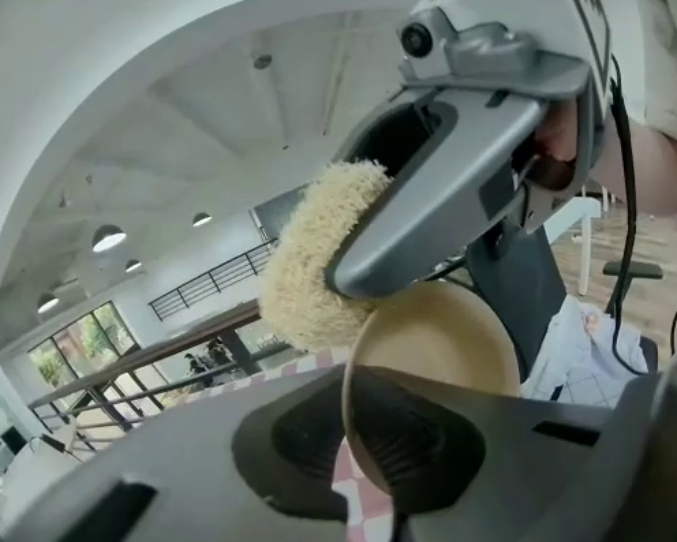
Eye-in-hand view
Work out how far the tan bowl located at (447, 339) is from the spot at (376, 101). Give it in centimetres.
About 620.7 centimetres

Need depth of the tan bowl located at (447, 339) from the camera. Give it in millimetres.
About 125 millimetres

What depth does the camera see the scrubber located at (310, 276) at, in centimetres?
About 9.8 centimetres

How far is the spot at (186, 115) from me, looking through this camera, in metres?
About 2.301 metres

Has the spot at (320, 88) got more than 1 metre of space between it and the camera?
Yes

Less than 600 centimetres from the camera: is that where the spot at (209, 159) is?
Yes

